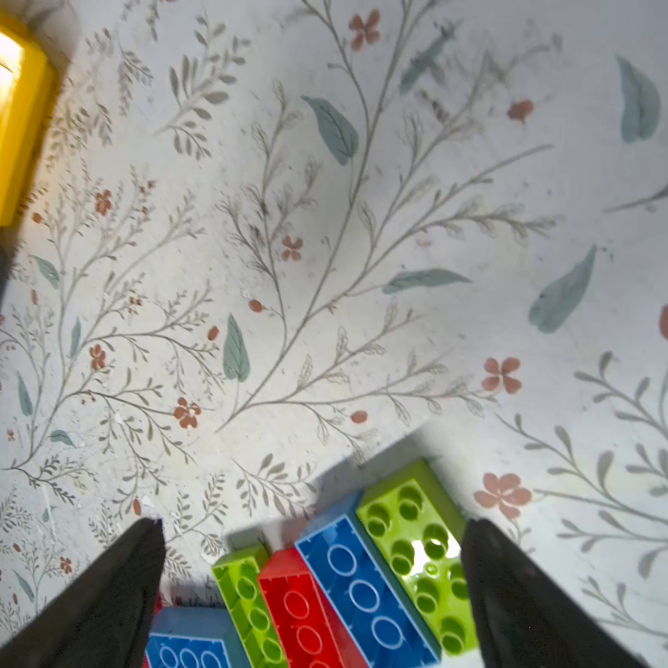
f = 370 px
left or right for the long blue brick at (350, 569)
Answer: Right.
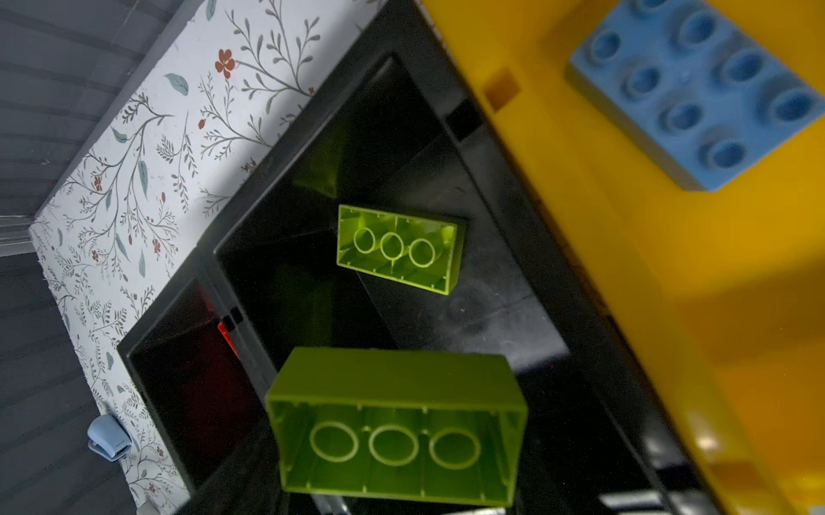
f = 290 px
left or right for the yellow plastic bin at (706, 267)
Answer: Right.
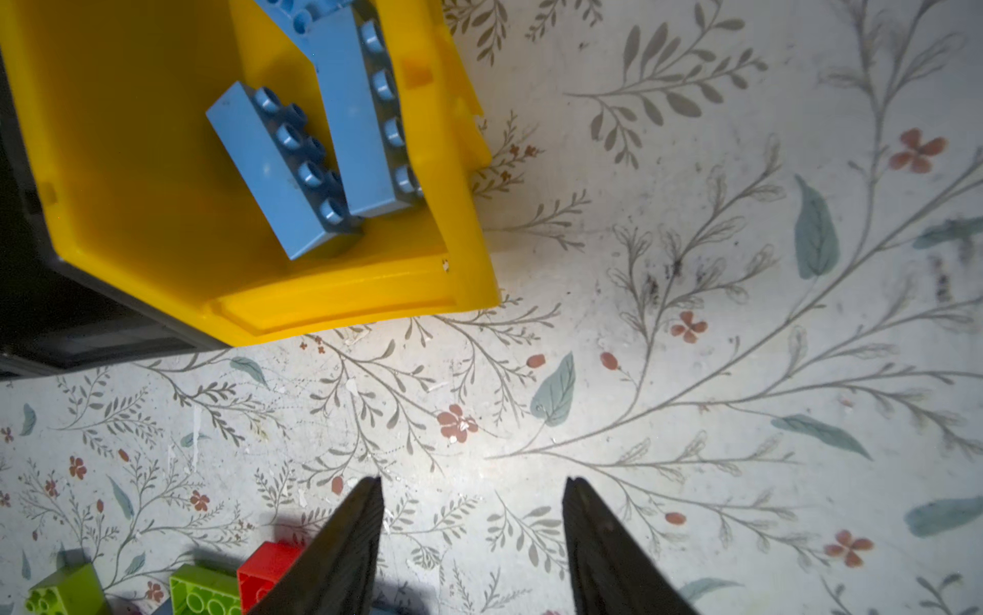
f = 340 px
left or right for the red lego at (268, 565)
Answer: Left.
